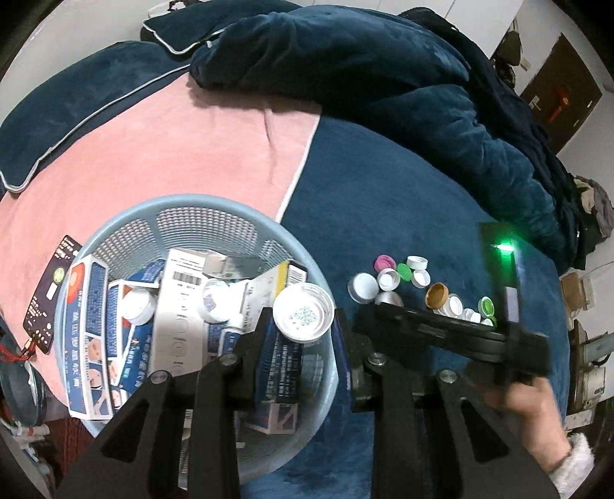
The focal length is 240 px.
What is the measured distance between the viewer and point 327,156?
0.425 meters

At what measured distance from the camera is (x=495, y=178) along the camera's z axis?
434 mm

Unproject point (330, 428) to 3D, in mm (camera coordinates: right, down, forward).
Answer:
(27, 187, 201)

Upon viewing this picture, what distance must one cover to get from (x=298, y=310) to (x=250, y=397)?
5.7 centimetres

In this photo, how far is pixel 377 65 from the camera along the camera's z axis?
13.76 inches

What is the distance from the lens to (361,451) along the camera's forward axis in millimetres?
190

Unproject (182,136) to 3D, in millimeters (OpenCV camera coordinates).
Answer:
(-232, -222, 357)

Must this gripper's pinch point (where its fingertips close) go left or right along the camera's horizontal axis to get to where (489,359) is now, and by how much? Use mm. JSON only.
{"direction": "right", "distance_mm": 106}

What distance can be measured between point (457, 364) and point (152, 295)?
380 mm

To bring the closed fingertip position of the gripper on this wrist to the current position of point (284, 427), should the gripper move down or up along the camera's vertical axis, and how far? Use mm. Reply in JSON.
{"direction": "down", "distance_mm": 92}

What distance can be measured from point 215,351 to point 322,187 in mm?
302

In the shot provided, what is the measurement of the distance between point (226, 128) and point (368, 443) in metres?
0.552

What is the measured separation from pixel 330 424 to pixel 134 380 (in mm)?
197

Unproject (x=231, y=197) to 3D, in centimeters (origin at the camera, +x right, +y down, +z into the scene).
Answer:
(-10.5, -8.1, 31.6)

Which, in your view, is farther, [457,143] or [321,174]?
[457,143]

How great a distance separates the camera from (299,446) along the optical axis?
13.1cm

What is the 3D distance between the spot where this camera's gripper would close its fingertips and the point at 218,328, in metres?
0.075

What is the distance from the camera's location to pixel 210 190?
314 mm

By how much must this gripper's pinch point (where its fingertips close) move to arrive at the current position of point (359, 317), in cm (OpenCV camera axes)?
(6.7, 4.3, 14.8)

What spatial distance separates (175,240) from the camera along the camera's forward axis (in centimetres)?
22.7

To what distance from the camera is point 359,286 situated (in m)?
0.286

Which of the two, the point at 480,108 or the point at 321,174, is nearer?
the point at 321,174

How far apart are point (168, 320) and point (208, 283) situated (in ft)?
0.146

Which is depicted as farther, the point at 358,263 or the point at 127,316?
the point at 358,263

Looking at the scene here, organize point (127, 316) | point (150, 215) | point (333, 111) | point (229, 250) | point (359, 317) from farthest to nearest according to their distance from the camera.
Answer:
point (333, 111) > point (359, 317) > point (229, 250) > point (150, 215) > point (127, 316)

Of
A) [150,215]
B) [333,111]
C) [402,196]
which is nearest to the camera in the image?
[150,215]

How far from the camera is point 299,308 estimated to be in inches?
4.59
